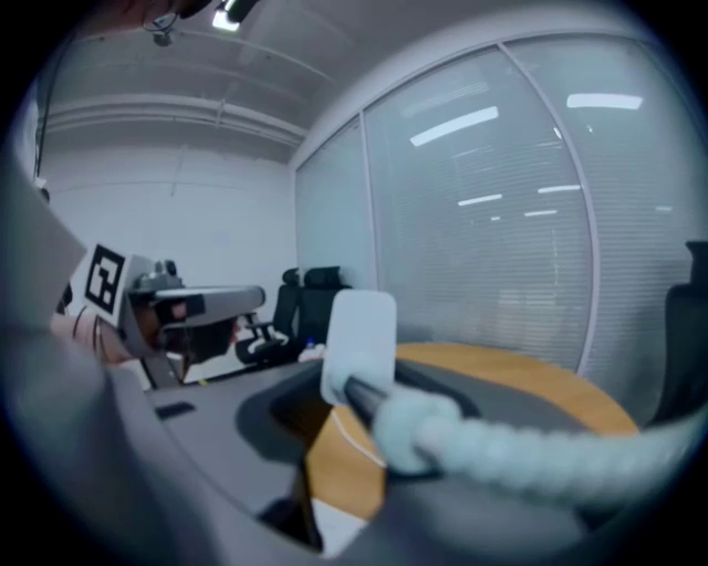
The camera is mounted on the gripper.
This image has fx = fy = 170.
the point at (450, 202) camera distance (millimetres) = 676
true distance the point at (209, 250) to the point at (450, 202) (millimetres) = 1998
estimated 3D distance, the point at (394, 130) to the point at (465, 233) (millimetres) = 773
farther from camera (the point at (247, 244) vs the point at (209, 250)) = point at (247, 244)
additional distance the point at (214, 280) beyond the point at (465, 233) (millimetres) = 702
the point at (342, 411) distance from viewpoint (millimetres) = 360
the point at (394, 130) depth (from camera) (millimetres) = 813
